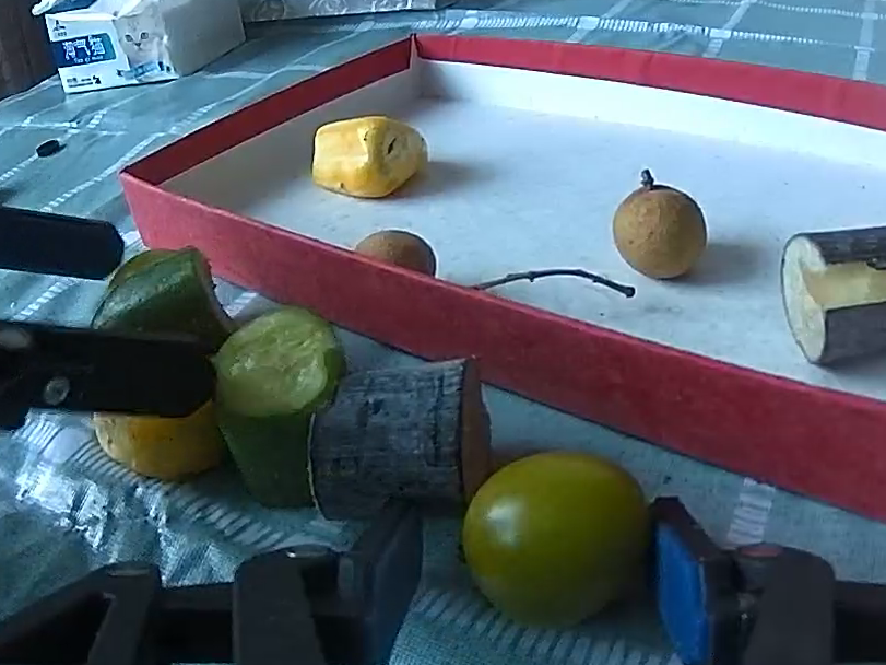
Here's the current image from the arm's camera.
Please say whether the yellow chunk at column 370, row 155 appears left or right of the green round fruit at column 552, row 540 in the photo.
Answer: left
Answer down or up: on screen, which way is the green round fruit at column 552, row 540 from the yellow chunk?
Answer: down
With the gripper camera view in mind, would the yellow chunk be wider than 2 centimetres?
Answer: yes
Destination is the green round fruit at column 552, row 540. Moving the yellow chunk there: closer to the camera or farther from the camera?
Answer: closer
